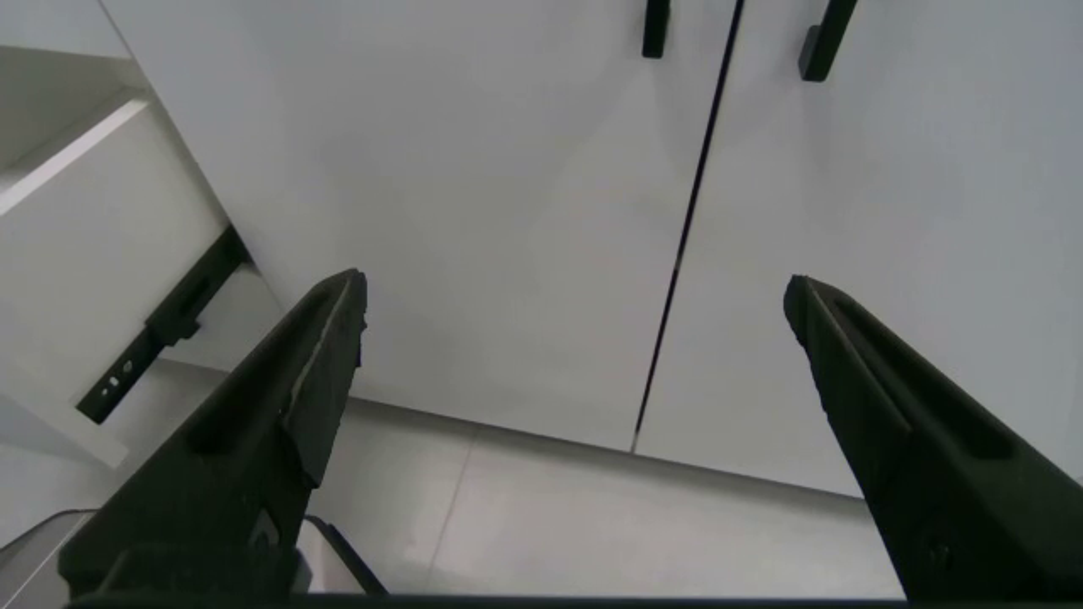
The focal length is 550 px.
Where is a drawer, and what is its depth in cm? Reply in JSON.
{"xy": [114, 222], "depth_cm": 37.5}
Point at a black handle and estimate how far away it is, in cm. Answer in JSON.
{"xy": [824, 34], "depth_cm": 23.6}
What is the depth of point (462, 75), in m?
0.32
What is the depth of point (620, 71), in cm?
29.2
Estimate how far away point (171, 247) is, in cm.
42.3
